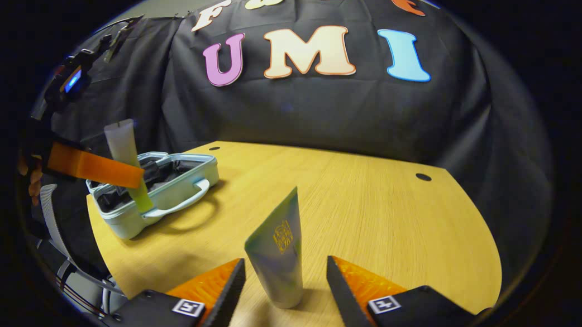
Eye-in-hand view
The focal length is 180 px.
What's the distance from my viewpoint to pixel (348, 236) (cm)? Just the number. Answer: 26.9
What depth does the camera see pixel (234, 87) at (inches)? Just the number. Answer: 29.0
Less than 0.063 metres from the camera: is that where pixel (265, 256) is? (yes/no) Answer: no
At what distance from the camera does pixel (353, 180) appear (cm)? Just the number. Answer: 46.6
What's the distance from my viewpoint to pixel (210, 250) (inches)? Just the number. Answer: 9.2
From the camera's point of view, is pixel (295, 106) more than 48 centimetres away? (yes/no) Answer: yes
